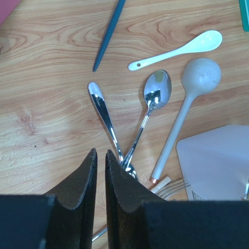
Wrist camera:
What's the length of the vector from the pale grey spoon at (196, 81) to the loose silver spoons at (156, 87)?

48 millimeters

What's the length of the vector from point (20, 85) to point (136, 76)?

145 millimeters

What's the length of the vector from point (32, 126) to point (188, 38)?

233 millimeters

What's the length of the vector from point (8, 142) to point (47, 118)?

55 millimeters

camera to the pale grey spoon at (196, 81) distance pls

291 millimeters

